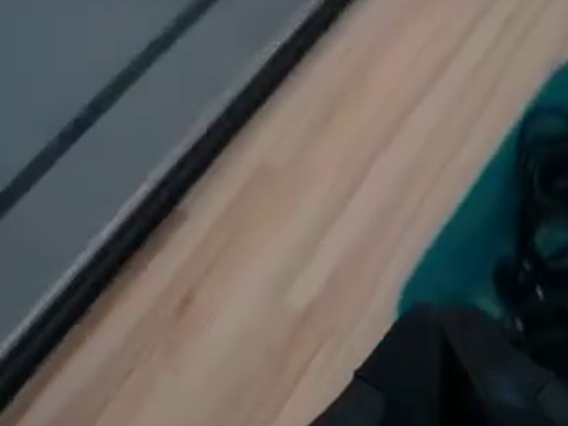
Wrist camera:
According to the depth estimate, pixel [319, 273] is 0.48 m from the camera.
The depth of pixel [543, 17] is 0.58 m.
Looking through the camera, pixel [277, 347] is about 0.46 m away.
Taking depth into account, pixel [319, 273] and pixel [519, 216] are 0.16 m apart.
